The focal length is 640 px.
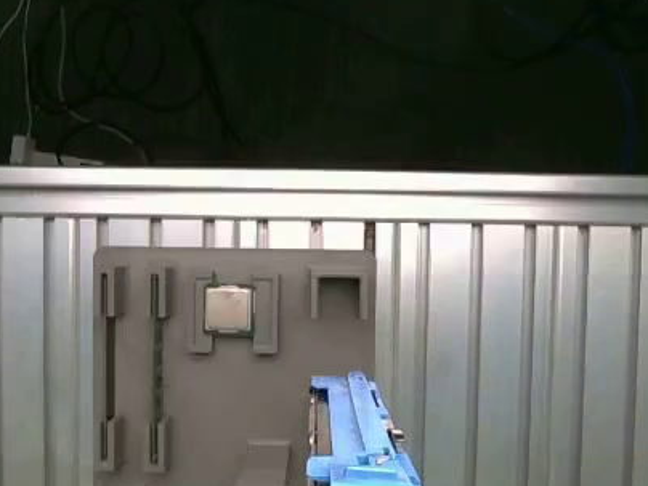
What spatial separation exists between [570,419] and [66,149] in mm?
1165

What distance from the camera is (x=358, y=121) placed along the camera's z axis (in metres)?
1.326

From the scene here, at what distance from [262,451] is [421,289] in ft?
0.544

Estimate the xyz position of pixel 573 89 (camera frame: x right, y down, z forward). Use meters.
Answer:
(0.516, -0.317, 1.327)

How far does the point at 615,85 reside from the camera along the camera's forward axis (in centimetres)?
132.7

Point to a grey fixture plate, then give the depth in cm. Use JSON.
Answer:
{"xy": [231, 371], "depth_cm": 46.4}

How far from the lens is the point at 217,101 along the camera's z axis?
1.328 m

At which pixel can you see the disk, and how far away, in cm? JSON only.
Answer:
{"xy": [360, 475], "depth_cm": 13.4}

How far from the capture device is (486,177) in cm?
47.6

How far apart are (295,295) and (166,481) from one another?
0.558 ft

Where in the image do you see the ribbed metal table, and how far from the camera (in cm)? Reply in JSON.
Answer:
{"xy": [581, 355], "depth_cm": 47.4}

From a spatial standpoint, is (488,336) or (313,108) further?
(313,108)

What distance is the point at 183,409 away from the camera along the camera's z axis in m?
0.463

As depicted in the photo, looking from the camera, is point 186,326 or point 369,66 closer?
point 186,326

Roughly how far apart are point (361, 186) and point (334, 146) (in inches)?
33.93

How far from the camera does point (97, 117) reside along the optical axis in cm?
132.9

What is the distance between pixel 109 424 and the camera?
0.443m

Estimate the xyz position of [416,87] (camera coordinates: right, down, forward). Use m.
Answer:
(0.190, -0.319, 1.327)

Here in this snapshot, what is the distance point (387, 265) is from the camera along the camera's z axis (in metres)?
0.477
